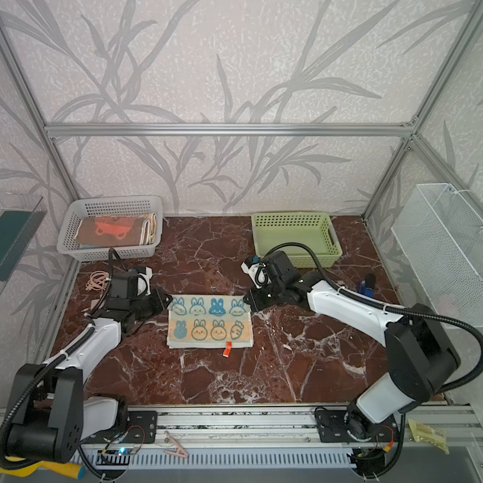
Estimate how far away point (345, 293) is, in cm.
57.9
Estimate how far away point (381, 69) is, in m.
0.86
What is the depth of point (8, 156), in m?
0.84
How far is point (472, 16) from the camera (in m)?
0.74
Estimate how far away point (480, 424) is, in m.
0.76
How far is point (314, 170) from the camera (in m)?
1.13
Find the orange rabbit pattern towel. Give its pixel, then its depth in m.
(149, 232), 1.103 m
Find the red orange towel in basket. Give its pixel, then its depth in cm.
(104, 231), 110.8 cm
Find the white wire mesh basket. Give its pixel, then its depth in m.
(480, 286), 0.617 m
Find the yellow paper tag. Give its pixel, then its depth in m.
(419, 432), 0.741 m
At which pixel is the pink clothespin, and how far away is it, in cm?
(180, 452), 71.5 cm
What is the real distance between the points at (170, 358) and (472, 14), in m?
1.21
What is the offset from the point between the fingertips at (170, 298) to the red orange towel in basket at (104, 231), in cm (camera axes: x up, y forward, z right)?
21.1, 20.8, -27.8
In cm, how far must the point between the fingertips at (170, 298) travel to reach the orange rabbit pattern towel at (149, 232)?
31.0
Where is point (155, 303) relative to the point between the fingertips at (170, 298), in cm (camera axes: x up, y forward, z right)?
0.5, -10.0, -2.7
